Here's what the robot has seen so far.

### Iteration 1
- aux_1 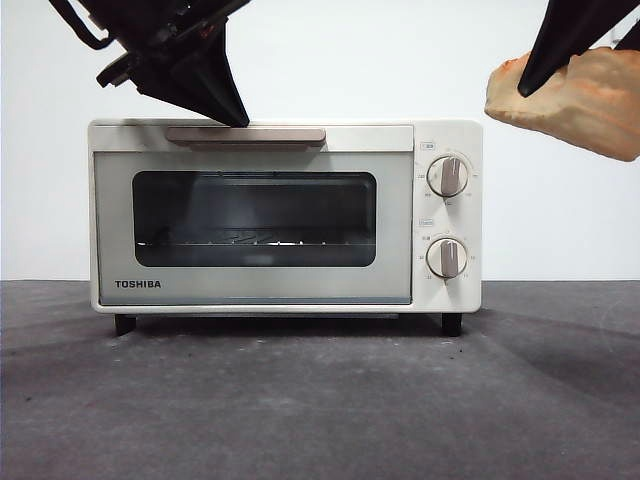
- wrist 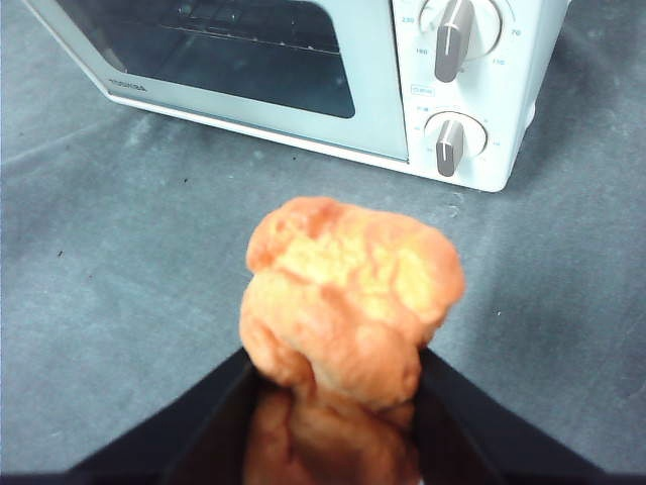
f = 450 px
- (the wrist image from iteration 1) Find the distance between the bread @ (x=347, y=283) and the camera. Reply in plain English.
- Its depth is about 9.5 centimetres.
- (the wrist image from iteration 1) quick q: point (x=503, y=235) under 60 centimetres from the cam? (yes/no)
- yes

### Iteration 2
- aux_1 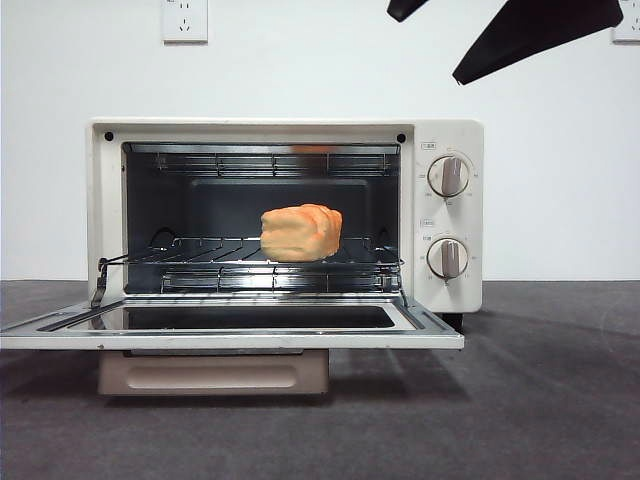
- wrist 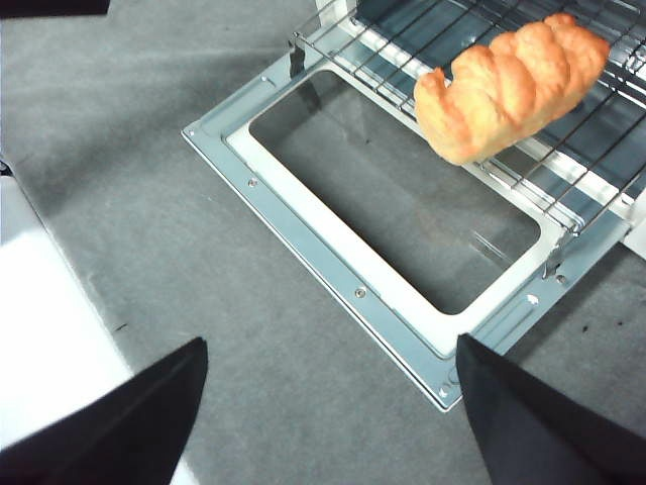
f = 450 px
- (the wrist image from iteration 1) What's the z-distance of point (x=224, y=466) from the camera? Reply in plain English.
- I'd estimate 9.0 centimetres.
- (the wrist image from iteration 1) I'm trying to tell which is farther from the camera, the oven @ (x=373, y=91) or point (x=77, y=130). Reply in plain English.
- Point (x=77, y=130) is the farther one.
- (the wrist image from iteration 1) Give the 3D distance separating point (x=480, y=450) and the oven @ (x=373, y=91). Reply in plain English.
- About 23.1 centimetres apart.
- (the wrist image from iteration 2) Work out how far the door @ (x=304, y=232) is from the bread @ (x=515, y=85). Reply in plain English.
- Straight line: 15.8 centimetres.
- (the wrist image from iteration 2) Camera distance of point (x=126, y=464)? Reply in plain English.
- I'd say 8.4 centimetres.
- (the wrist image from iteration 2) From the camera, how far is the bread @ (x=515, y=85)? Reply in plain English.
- 24.3 centimetres from the camera.
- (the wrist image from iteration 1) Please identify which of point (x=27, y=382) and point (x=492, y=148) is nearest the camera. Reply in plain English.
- Point (x=492, y=148), I think.
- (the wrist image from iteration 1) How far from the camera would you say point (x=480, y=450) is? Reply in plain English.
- It's about 7.2 centimetres away.
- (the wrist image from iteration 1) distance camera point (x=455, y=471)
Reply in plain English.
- The camera is 8.3 centimetres from point (x=455, y=471).
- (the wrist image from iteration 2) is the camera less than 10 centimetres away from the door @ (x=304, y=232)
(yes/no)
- no
